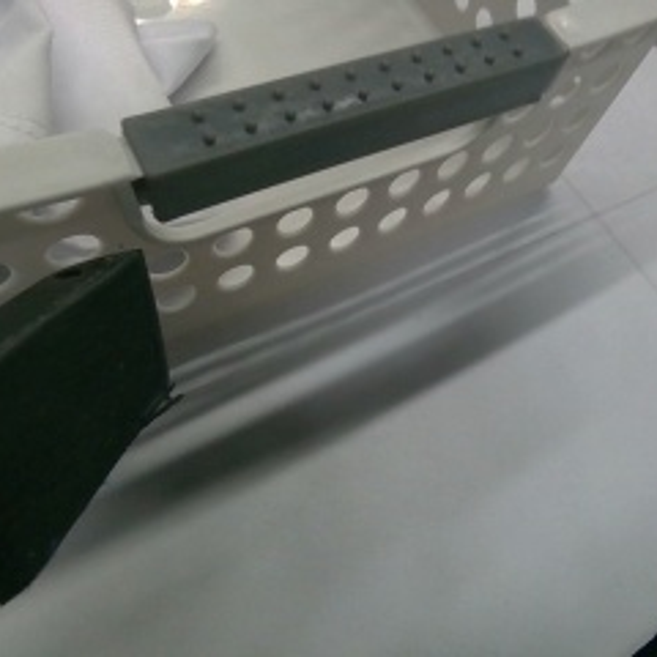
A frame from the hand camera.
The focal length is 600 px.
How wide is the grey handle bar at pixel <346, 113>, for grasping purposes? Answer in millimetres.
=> 14 mm.
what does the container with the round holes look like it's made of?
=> It looks like it's made of plastic.
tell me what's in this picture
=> A white perforated basket with a dark grey studded handle sits on a pale surface, with white material inside it and a dark gripper finger at the left edge.
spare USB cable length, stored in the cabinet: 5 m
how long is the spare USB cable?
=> The spare USB cable is 5 m long.
